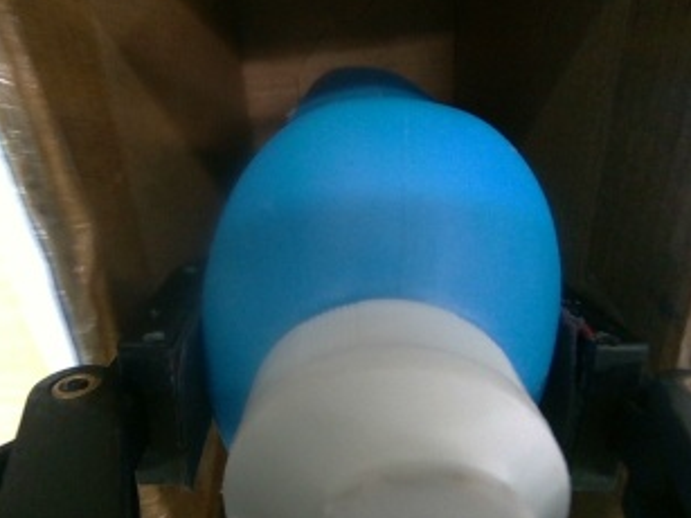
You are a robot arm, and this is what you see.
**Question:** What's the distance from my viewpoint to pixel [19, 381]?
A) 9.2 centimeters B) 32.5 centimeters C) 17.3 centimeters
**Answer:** B

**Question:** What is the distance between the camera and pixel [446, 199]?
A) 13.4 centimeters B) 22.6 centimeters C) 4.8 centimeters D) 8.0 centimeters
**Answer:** D

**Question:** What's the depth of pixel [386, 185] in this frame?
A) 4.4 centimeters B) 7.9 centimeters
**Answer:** B

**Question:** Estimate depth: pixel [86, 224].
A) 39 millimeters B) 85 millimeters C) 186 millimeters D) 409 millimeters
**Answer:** B

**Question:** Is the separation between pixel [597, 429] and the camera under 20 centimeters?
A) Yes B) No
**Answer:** A

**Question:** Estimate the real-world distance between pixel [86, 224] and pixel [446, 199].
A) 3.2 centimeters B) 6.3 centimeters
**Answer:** B

